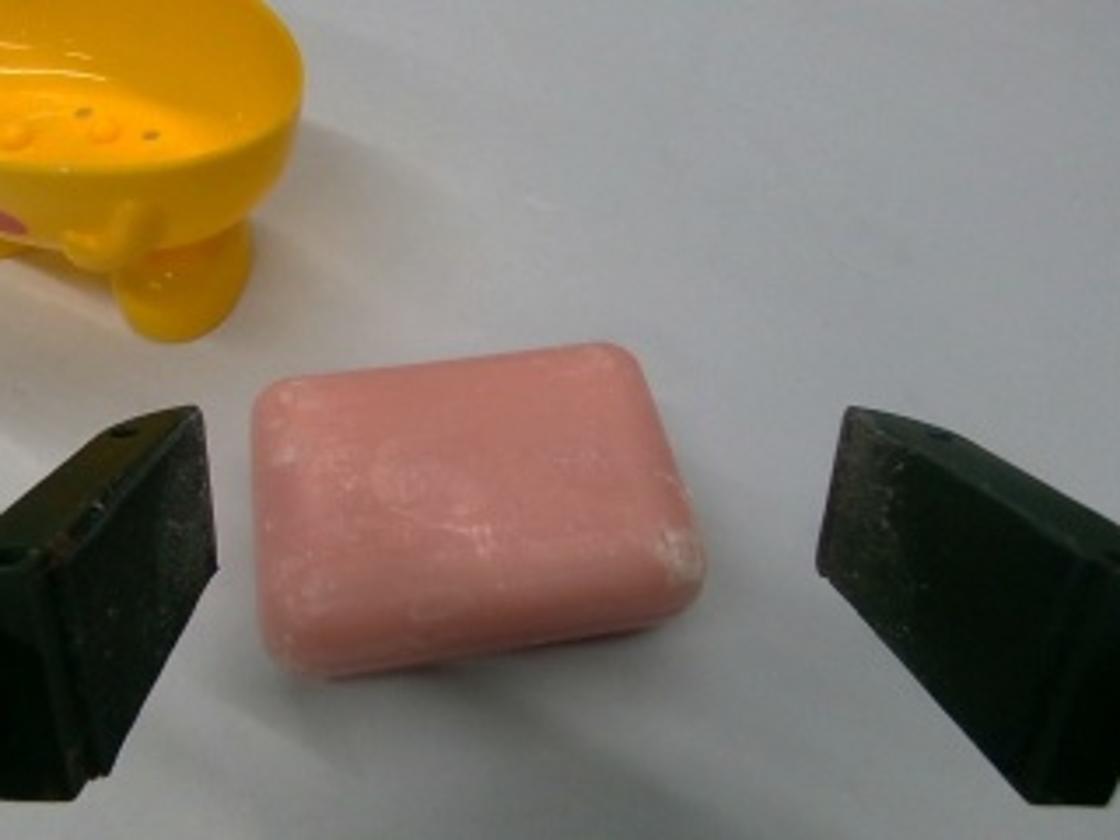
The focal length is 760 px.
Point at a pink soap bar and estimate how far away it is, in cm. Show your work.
Position in the image: (474, 509)
Edge pixels: (257, 535), (680, 482)
Apparent span = sqrt((680 - 257)^2 + (535 - 482)^2) = 426 px
Physical span: about 7.4 cm
Distance from the camera = focal length * physical span / apparent span = 760 * 7.4 / 426 = 13.2 cm
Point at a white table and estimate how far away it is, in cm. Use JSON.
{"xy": [848, 211], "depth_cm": 21.2}
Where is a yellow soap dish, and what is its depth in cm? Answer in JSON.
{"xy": [43, 131], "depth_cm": 18.2}
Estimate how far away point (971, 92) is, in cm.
24.1
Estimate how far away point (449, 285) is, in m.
0.19
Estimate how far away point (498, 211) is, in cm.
20.8
